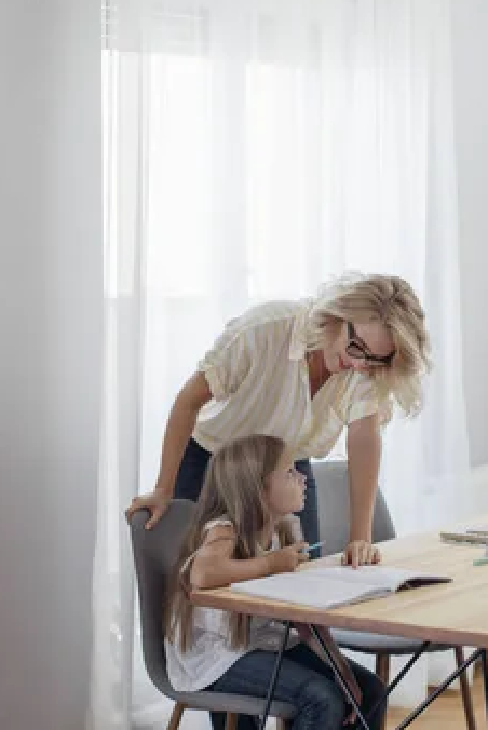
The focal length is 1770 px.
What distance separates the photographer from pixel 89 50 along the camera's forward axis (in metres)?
4.61

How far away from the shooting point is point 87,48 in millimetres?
4608

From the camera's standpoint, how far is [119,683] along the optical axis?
4.60m

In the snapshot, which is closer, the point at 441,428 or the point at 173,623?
the point at 173,623

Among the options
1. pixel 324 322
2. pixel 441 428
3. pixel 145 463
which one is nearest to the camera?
pixel 324 322

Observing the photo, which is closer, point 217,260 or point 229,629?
point 229,629

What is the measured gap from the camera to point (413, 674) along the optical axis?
18.4 feet

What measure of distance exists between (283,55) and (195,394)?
126cm

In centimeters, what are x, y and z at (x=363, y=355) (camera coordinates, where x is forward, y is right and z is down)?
(397, 27, -2)

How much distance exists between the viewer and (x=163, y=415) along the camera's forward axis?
4.78 m

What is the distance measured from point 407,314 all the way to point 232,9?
50.6 inches

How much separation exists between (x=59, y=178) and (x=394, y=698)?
205cm

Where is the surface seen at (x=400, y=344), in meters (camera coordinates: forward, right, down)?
(3.92, 0.35, -0.05)

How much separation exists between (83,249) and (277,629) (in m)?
1.18

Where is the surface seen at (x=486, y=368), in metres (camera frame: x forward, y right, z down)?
(6.35, 0.87, 0.01)

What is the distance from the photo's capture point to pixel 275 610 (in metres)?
3.65

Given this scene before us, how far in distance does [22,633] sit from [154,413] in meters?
0.67

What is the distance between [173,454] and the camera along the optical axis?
4240 millimetres

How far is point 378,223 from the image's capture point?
544 centimetres

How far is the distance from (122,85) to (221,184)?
0.44m

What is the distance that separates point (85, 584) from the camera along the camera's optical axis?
4.72 m

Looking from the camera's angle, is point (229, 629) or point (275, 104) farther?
point (275, 104)

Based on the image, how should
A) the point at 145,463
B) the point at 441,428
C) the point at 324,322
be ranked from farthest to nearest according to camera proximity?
1. the point at 441,428
2. the point at 145,463
3. the point at 324,322
